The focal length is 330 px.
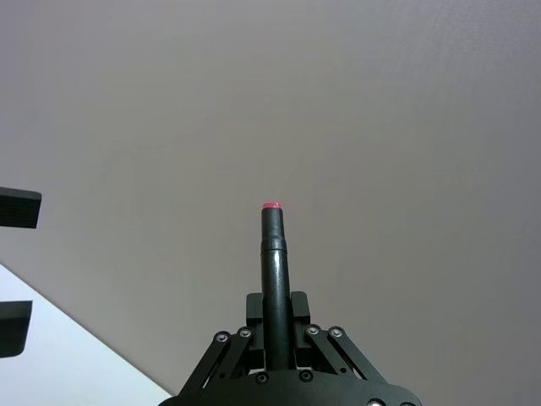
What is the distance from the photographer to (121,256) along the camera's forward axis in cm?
35.3

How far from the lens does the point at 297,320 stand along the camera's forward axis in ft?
0.456

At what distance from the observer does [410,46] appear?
0.238 m

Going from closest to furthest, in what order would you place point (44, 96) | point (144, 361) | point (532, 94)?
point (532, 94) < point (144, 361) < point (44, 96)

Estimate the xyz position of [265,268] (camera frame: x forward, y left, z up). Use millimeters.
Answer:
(156, 2, -31)

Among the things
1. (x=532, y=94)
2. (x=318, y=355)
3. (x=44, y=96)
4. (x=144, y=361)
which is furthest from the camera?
(x=44, y=96)

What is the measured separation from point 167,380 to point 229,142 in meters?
0.240

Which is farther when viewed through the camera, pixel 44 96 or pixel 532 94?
pixel 44 96

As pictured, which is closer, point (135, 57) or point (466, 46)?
point (466, 46)

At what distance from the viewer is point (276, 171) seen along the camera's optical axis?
0.927 ft

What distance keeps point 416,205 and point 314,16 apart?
0.563ft

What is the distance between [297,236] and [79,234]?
26.3cm

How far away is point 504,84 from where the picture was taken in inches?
8.44

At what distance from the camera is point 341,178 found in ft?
0.853

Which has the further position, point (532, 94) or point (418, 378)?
point (418, 378)

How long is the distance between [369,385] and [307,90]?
0.229 meters

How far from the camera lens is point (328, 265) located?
0.866ft

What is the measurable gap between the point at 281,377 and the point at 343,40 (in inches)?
9.72

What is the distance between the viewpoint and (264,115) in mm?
288

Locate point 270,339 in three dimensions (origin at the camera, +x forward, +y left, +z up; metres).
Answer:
(0.135, -0.001, -0.055)

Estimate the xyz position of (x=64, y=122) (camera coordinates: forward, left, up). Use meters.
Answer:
(0.385, 0.238, 0.095)

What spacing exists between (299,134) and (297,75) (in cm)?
4.9

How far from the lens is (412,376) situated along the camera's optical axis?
23.8 centimetres
